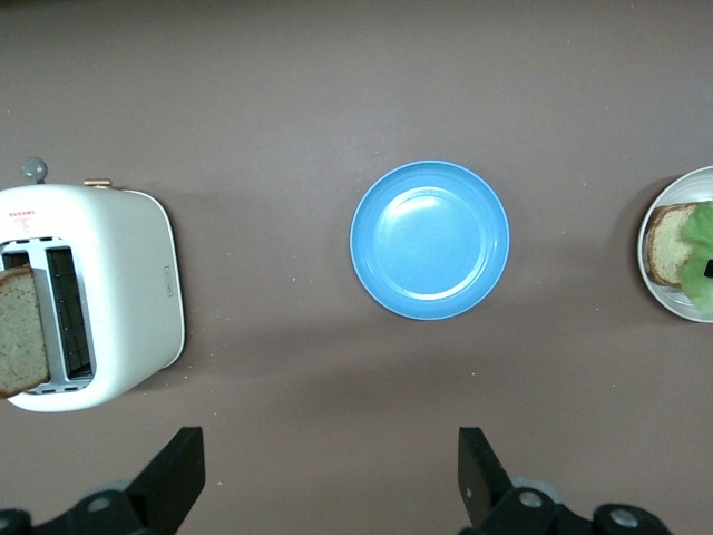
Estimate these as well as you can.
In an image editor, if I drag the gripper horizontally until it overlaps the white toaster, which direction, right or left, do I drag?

left

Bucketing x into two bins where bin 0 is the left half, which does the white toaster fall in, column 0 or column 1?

column 0

